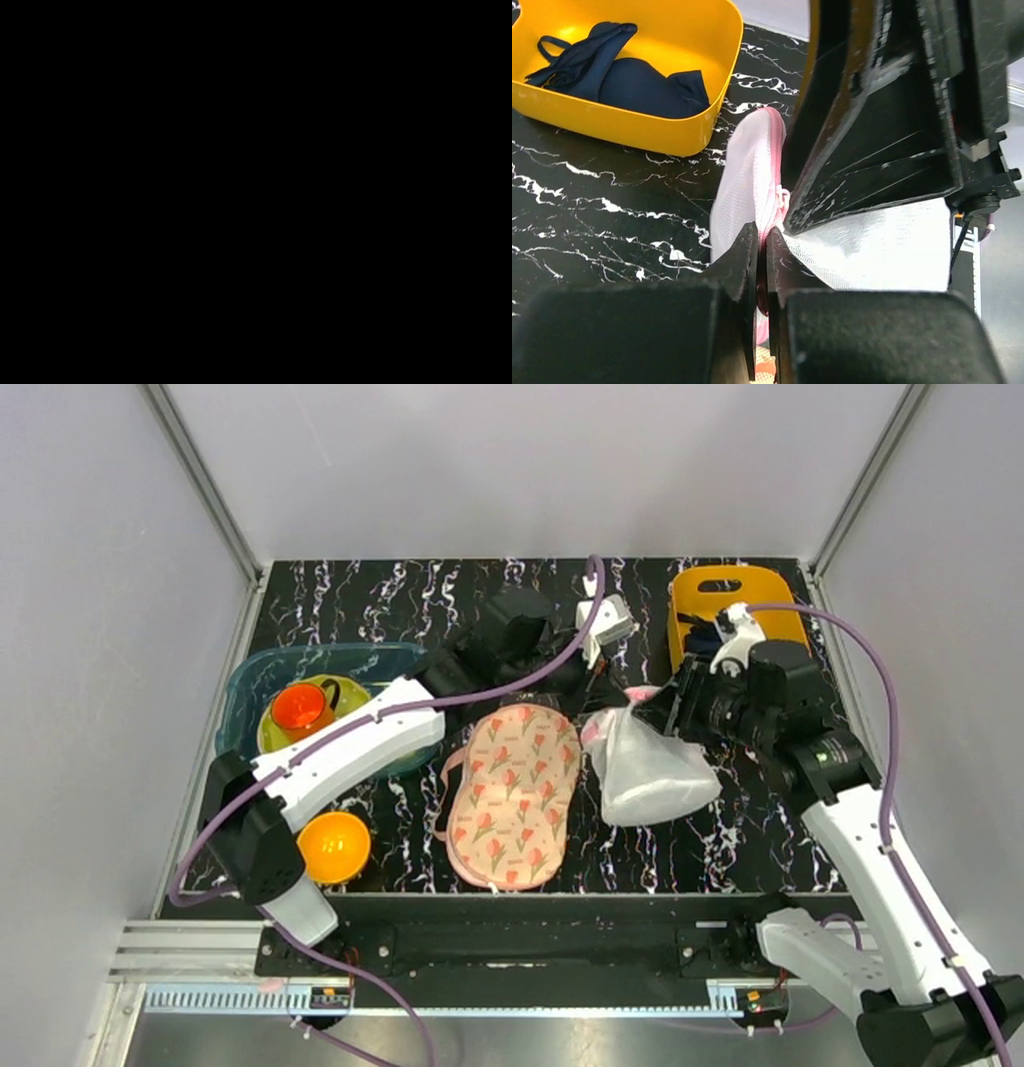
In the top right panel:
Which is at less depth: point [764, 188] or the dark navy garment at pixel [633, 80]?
point [764, 188]
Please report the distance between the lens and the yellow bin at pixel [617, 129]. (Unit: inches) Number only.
14.7
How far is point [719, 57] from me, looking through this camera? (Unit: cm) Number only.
47.8
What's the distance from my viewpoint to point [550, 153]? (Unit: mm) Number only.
419
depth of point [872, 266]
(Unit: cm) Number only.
18.1
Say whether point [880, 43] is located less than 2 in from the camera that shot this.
no
